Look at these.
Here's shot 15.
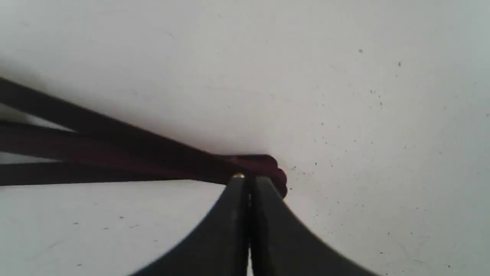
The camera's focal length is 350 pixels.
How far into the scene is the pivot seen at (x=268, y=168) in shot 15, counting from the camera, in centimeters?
18.2
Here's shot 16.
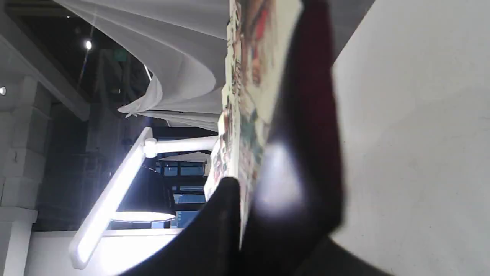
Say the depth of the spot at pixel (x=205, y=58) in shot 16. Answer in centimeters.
195.1
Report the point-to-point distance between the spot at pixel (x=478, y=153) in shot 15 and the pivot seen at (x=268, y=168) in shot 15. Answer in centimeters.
13.9
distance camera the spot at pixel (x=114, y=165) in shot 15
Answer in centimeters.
16.2
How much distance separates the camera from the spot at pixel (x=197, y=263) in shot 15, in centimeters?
6.3
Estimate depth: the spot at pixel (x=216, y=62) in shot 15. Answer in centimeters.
16.5
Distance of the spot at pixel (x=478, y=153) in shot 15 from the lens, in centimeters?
21.8
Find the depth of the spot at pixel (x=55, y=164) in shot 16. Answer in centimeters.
417.7
